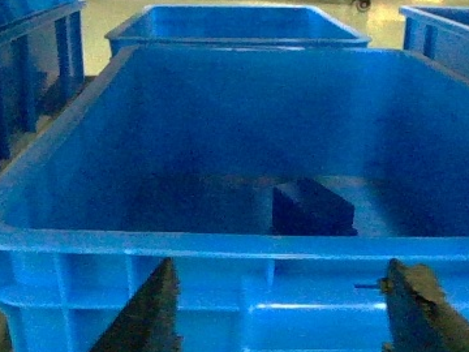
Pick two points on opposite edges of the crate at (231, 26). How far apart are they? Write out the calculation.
Physical size ≈ 33.9 cm
Edge pixels: (109, 31), (340, 23)
Apparent size = sqrt((340 - 109)^2 + (31 - 23)^2) = 231 px
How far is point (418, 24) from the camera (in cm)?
94.1
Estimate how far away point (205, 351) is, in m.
0.21
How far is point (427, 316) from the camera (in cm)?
8.1
